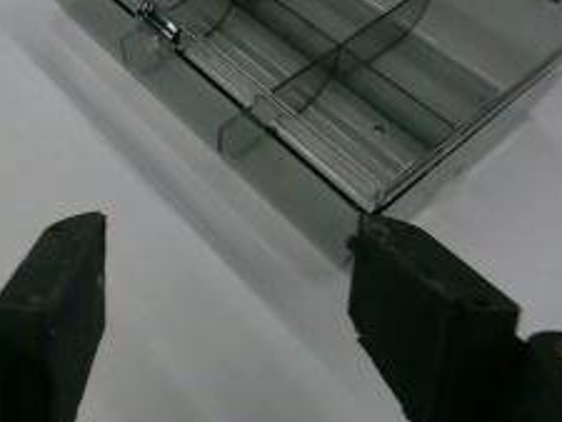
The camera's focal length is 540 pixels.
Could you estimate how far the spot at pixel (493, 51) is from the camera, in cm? 24.1 cm.
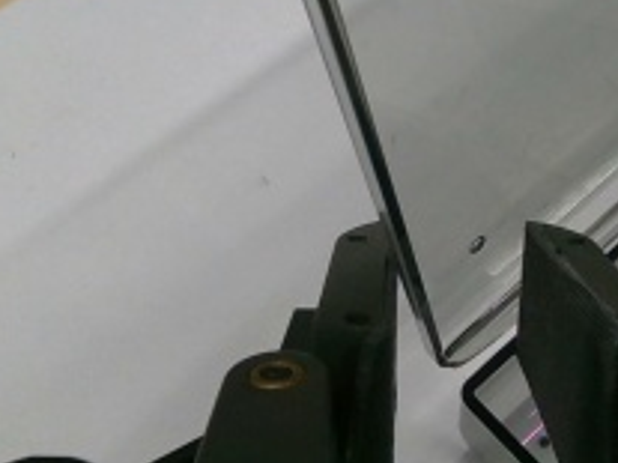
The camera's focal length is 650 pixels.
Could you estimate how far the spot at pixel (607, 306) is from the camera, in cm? 7.9 cm.
